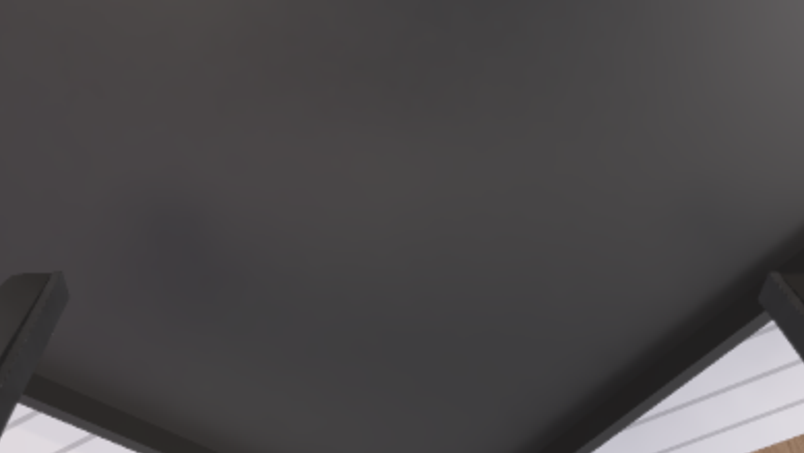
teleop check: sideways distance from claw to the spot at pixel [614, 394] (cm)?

right by 6 cm

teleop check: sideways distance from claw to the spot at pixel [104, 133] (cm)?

left by 6 cm

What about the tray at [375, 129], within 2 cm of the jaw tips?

nope

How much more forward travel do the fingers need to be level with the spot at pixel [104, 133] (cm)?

5 cm

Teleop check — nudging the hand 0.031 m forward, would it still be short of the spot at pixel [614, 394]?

yep

